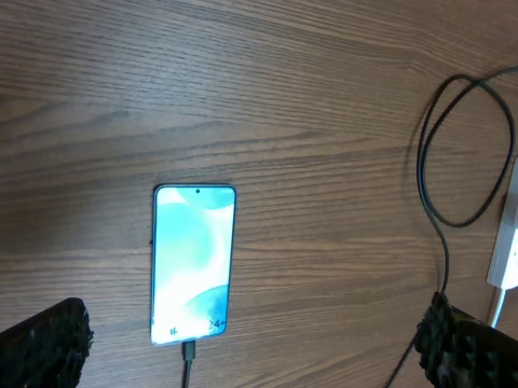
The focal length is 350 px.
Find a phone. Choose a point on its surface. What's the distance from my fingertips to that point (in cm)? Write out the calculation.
Where the fingertips would meet: pixel (257, 318), depth ≈ 9.5 cm
Phone: pixel (192, 263), depth ≈ 33.1 cm
Forward = object depth - fingertip depth = 33.1 - 9.5 = 23.6 cm
Right of the fingertips ≈ -6.3 cm
Down from the fingertips ≈ 3.1 cm
Total distance = sqrt(forward^2 + right^2 + down^2) = sqrt(23.6^2 + (-6.3)^2 + 3.1^2) = 24.6 cm
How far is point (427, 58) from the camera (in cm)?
40.3
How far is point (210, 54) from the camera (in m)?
0.303
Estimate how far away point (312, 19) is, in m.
0.334
